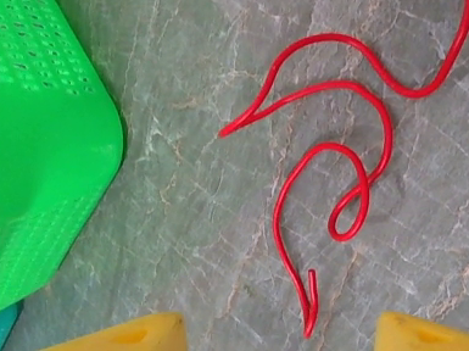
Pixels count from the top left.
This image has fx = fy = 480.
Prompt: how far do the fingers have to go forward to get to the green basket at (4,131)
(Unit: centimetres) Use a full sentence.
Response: The gripper's remaining advance to be level with the green basket is 11.9 centimeters.

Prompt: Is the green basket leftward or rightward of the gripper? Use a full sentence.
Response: Compared with the jaws, the green basket is off to the left.

